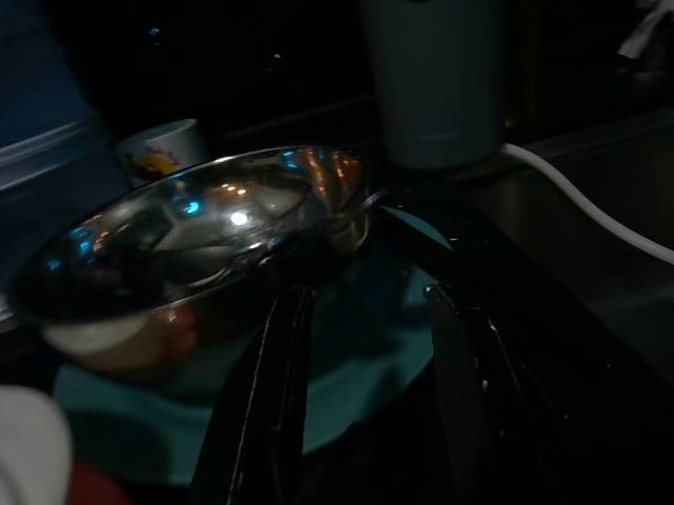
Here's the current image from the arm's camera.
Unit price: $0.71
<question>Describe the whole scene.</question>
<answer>In a dimly lit spot, a shiny metal bowl rests on a teal plate, with the dark fingers of a gripper in front of it. Behind are a pale cup with a colourful picture on it and a tall greyish container, and a white cable runs off to the right. A rounded white object and something red are partly visible at the lower left.</answer>
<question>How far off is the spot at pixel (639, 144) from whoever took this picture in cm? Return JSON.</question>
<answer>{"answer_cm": 43.7}</answer>
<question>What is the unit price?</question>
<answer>$0.71</answer>
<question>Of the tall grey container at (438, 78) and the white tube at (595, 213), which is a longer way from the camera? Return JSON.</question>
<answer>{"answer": "white tube"}</answer>
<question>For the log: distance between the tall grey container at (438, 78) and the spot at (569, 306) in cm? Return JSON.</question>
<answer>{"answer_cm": 23.7}</answer>
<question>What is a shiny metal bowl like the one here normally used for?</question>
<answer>Mixing or holding food</answer>
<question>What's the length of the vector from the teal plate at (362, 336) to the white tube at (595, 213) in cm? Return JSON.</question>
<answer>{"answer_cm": 34.2}</answer>
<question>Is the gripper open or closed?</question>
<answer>The gripper is open, with a gap between its two dark fingers.</answer>
